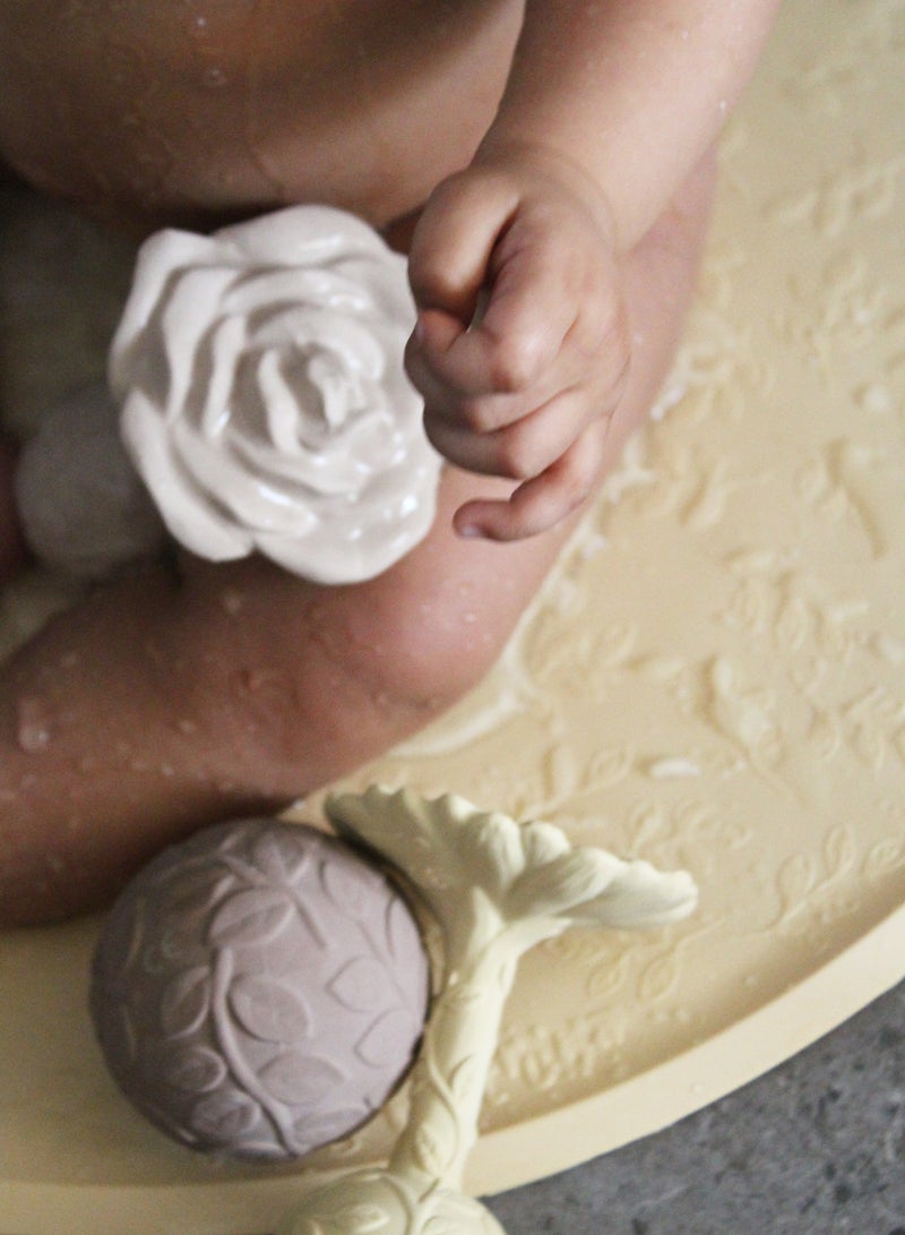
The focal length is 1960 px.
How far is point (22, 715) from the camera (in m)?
0.410
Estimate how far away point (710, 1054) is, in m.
0.404
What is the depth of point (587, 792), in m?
0.428
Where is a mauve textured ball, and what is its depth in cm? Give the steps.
Position in the image: (258, 989)
Edges: (164, 1130), (352, 851)
Apparent span = sqrt((352 - 164)^2 + (1130 - 851)^2) = 336 px
Real span ≈ 6.4 cm
Distance = focal length * real span / apparent span = 1960 * 6.4 / 336 = 37.3 cm
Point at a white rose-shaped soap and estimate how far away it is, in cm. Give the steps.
Position in the image: (277, 392)
Edges: (217, 232), (343, 581)
Apparent span = sqrt((343 - 217)^2 + (581 - 232)^2) = 371 px
Real span ≈ 7.1 cm
Distance = focal length * real span / apparent span = 1960 * 7.1 / 371 = 37.5 cm
